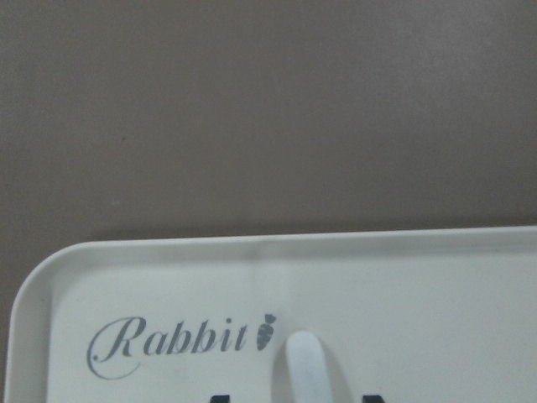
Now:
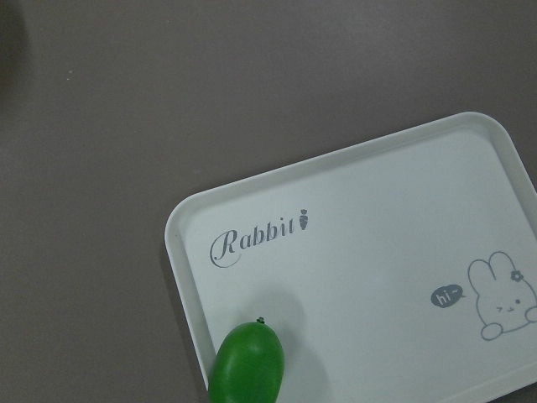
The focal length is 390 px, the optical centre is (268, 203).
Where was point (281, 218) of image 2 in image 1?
[228, 320]
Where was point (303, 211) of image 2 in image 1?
[268, 318]
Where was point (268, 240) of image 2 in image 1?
[195, 352]
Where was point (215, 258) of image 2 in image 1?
[95, 357]
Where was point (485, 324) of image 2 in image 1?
out of view
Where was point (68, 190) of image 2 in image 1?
out of view
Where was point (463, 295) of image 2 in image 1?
out of view
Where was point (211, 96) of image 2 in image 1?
[180, 87]
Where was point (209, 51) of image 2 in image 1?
[201, 19]
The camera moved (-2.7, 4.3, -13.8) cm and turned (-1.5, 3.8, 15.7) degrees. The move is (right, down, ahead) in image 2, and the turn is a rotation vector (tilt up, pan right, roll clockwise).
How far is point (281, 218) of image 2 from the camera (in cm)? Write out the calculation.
Same point in image 1: (228, 320)
Lens distortion: small
With the camera's turn undone = (228, 320) rotated by (1.5, -3.8, -15.7) degrees = (234, 320)
Shift in y = 320 - 218 = 102 px
Pixels from centre = 320 - 203 = 117 px
Depth = (focal length * move down - pixels from centre * move ahead) / shift = (390 * 4.3 - 117 * (-13.8)) / 102 = (1677 - (-1614.6)) / 102 = 3291.6 / 102 = 32.3 cm
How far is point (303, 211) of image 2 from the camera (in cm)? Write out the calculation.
Same point in image 1: (268, 318)
Lens distortion: small
With the camera's turn undone = (268, 318) rotated by (1.5, -3.8, -15.7) degrees = (272, 306)
Shift in y = 306 - 211 = 95 px
Pixels from centre = 306 - 203 = 103 px
Depth = (focal length * move down - pixels from centre * move ahead) / shift = (390 * 4.3 - 103 * (-13.8)) / 95 = (1677 - (-1421.4)) / 95 = 3098.4 / 95 = 32.6 cm
